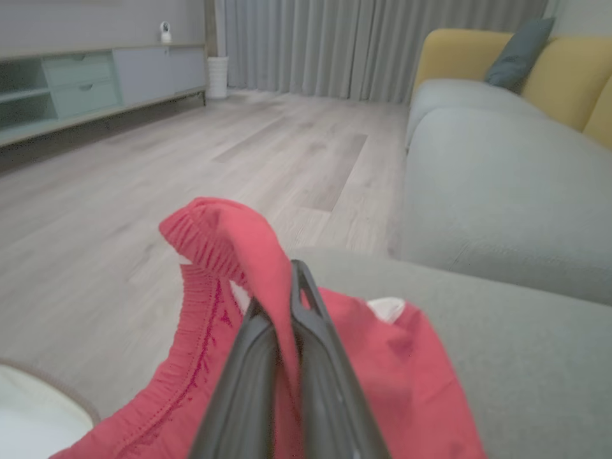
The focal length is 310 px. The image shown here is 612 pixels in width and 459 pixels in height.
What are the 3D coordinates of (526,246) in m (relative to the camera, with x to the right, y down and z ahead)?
(0.326, 0.025, 0.476)

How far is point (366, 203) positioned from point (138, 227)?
0.891 meters

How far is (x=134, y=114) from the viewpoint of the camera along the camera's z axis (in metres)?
2.434

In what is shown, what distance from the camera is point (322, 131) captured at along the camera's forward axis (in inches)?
89.45

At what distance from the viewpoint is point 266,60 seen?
3.507 metres

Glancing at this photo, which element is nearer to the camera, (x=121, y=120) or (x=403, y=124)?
(x=121, y=120)

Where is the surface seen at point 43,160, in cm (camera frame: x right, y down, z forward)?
(-137.9, -36.7, 153.0)

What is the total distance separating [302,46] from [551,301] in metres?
3.645

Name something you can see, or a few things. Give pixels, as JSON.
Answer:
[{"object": "garment", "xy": [234, 241]}]

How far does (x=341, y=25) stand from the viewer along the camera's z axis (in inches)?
125.21

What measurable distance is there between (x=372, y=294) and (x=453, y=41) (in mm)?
2573

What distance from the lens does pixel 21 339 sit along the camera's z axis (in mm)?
637

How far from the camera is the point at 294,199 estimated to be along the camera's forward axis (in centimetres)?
130.8

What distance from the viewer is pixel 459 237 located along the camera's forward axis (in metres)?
0.519

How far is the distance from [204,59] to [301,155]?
163.4 centimetres

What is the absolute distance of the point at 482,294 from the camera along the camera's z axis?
32.6cm

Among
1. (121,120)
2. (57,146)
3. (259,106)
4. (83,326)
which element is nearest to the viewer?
(83,326)

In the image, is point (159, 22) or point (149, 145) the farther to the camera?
point (159, 22)
